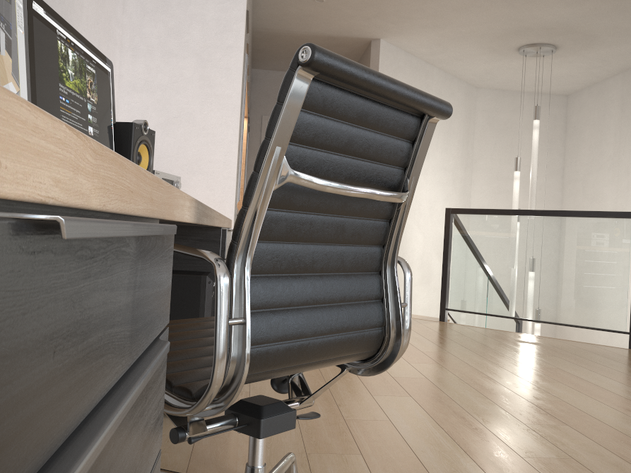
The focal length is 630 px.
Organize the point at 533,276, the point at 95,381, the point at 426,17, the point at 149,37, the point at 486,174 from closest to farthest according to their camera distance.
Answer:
the point at 95,381 < the point at 149,37 < the point at 533,276 < the point at 426,17 < the point at 486,174

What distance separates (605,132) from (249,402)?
7.05 meters

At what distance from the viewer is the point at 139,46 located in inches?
122

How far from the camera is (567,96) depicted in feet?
26.7

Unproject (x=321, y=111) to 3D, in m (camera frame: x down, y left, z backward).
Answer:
(-0.21, -0.01, -1.06)

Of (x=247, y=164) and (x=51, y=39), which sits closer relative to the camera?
(x=51, y=39)

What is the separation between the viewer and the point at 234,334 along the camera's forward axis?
996 millimetres

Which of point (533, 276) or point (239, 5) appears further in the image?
point (533, 276)

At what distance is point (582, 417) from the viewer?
2.62 m

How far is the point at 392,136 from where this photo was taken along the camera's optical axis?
124 centimetres

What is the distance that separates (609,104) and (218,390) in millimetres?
7330

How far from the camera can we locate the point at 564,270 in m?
4.89

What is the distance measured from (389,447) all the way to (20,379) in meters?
1.99

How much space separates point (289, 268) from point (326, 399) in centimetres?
168

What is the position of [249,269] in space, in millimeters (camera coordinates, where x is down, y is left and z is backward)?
(53, 107, -1013)

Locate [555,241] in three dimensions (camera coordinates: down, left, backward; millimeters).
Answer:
(36, -1892, -4939)

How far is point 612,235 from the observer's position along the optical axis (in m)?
4.67

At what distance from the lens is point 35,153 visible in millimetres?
268

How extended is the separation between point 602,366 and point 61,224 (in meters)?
4.09

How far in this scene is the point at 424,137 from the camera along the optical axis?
129 centimetres

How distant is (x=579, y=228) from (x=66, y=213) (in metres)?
4.95

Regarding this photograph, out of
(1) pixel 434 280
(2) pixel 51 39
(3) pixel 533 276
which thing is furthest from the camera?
(1) pixel 434 280

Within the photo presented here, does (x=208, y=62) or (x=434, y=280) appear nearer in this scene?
(x=208, y=62)
